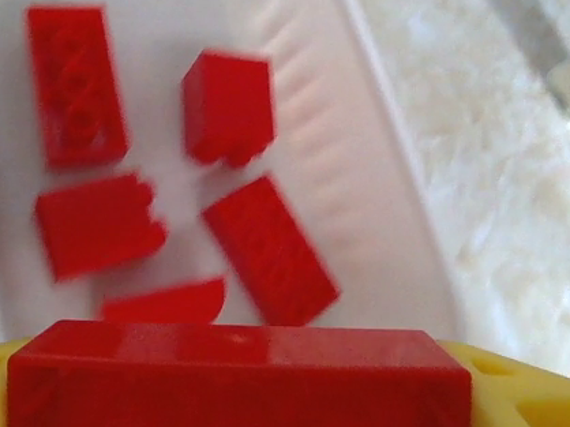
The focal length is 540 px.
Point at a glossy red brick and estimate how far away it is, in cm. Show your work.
Position in the image: (240, 382)
Opposite edges: (7, 409), (471, 409)
Apparent span = 471 - 7 = 464 px
Real span: about 6.0 cm
Depth = focal length * real span / apparent span = 540 * 6.0 / 464 = 7.0 cm
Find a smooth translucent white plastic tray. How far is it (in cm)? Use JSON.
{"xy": [349, 48], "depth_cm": 22.1}
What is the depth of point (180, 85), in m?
0.251
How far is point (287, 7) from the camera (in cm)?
25.1
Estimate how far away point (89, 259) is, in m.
0.185
